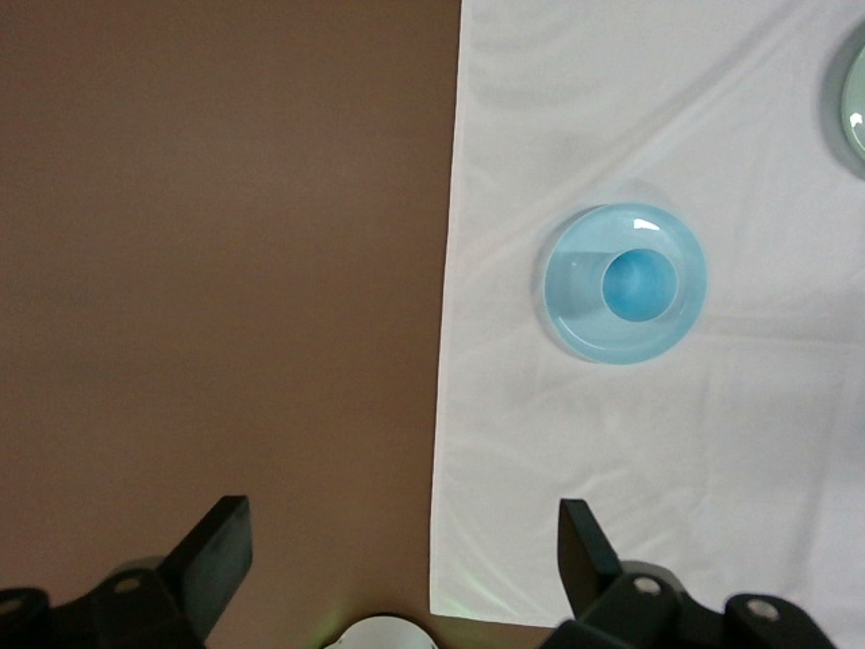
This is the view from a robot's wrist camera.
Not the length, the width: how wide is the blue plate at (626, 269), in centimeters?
Just about 18.4 cm.
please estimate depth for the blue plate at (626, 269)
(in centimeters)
That's 59.4 cm.
